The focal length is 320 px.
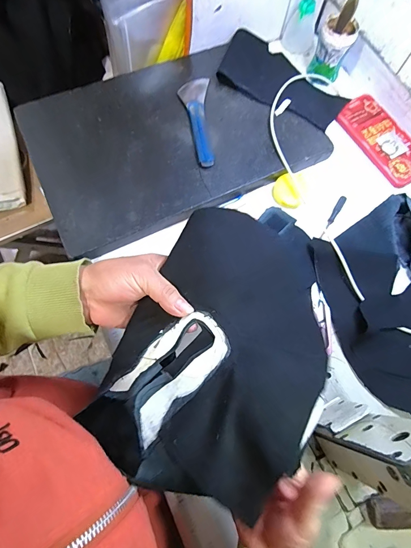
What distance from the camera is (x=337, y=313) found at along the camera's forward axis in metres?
0.412

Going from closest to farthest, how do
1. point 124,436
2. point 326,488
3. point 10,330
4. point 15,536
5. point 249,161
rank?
point 15,536 < point 326,488 < point 10,330 < point 124,436 < point 249,161

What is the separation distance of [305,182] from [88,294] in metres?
0.349

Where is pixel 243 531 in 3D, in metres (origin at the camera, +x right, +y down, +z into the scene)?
(0.032, 0.217, 0.273)

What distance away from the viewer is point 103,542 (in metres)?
0.189

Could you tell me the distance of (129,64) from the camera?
51.0cm

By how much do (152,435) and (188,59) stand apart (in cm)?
54.4

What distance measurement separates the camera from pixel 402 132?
50.5 centimetres

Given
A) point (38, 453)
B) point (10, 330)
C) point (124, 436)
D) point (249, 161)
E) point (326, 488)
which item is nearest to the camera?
point (38, 453)

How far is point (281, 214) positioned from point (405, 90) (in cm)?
27.9

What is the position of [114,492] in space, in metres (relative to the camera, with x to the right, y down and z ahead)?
(-0.060, 0.143, 0.212)

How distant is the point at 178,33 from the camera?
492 millimetres

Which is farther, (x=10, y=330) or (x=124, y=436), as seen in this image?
(x=124, y=436)

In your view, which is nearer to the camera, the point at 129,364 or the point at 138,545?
the point at 138,545

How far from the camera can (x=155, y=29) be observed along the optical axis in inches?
19.94

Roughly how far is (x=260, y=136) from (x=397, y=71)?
0.245m

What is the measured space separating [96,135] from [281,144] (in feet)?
0.867

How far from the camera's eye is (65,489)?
0.638ft

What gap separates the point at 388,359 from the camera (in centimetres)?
39.6

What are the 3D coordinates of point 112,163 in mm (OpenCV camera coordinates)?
(-126, -150, 442)

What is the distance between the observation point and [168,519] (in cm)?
36.5

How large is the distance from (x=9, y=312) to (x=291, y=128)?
1.412ft
